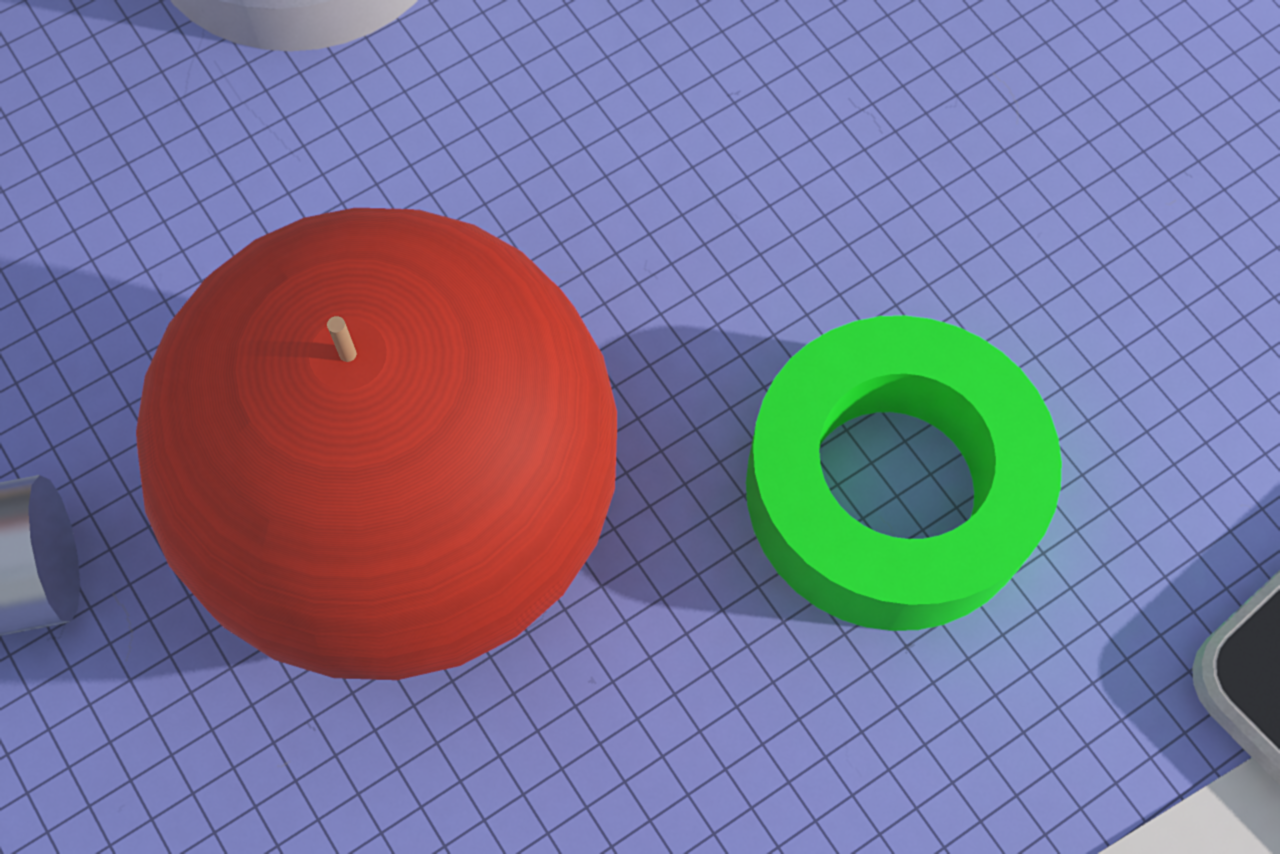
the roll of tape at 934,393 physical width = 6 centimetres
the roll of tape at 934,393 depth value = 29 centimetres
